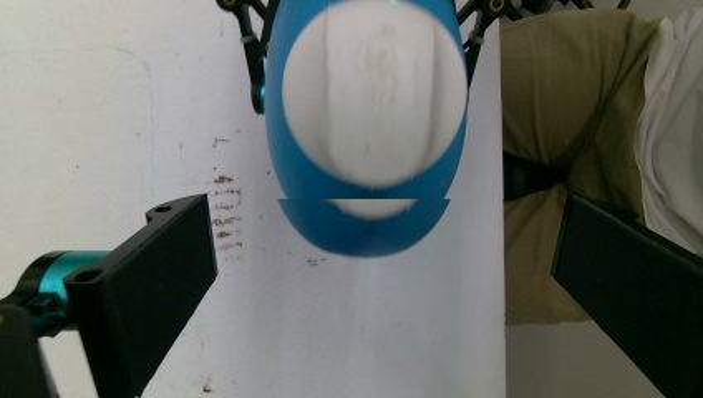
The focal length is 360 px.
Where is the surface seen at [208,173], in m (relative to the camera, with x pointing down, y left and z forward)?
(-0.022, 0.124, 0.309)

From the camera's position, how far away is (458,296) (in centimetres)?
30.5

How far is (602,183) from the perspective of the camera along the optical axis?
413mm

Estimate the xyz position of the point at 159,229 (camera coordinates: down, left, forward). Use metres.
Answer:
(0.006, 0.041, 0.076)

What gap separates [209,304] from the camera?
0.308 m

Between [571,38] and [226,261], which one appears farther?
[571,38]

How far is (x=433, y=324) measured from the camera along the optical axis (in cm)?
30.6

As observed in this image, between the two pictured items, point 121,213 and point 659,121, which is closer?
point 121,213

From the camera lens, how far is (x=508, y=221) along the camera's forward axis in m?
0.453

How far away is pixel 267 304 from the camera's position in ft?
1.010

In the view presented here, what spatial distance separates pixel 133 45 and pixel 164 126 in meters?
0.076

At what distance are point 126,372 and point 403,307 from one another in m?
0.264

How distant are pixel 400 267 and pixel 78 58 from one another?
1.090 ft

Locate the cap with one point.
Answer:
[373,100]

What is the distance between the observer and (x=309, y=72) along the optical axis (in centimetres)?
9.8

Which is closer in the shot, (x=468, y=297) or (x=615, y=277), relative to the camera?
(x=615, y=277)

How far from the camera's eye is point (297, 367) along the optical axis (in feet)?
1.008

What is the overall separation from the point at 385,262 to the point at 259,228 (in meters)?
0.112
